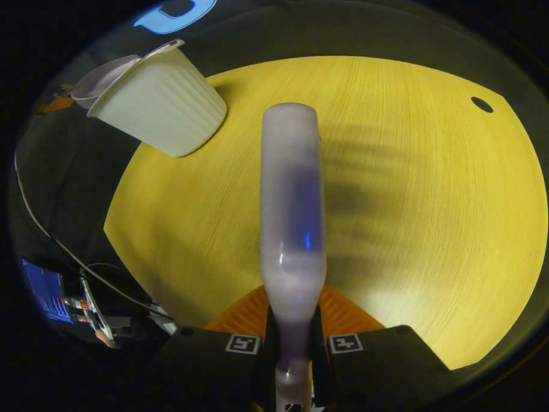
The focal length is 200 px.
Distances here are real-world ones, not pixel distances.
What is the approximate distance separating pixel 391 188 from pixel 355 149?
5.8cm

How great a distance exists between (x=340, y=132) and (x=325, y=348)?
210mm

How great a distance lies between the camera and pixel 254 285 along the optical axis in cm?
17.2

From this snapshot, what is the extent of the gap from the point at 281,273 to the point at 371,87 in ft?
0.907

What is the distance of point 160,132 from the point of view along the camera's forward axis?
21.2cm

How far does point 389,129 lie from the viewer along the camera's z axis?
0.164 meters

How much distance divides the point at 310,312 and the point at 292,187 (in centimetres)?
7.9

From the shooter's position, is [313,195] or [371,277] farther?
[371,277]

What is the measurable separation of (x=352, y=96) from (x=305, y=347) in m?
0.293

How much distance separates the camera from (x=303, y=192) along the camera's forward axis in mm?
95

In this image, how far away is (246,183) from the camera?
8.31 inches

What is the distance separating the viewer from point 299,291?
0.282 ft

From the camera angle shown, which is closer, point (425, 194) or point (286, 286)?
point (286, 286)

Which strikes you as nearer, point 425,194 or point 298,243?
point 298,243

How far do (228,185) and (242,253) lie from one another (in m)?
0.091

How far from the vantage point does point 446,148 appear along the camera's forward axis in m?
0.129

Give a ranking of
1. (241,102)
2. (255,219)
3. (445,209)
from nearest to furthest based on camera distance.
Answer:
(445,209) → (255,219) → (241,102)

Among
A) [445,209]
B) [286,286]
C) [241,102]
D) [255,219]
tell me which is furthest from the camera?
[241,102]

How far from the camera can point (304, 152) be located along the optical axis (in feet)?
0.326

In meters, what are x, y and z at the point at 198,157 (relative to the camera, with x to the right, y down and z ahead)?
(-0.114, -0.082, 0.261)

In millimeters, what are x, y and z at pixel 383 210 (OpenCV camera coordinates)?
(93, 4, 145)

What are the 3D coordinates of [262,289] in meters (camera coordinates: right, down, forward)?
(-0.009, 0.066, 0.122)

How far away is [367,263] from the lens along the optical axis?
0.454ft
